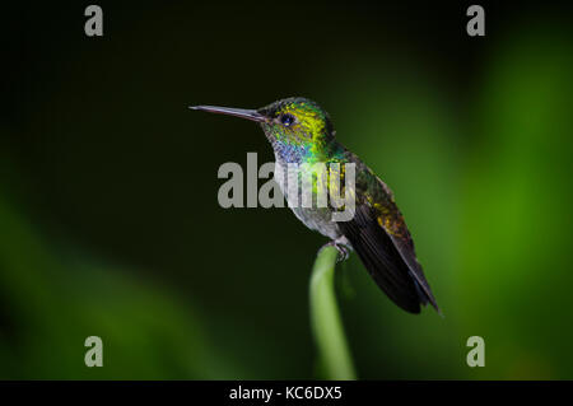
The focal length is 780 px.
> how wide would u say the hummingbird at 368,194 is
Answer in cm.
about 2.1 cm
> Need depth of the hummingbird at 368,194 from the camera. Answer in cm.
about 19.0 cm
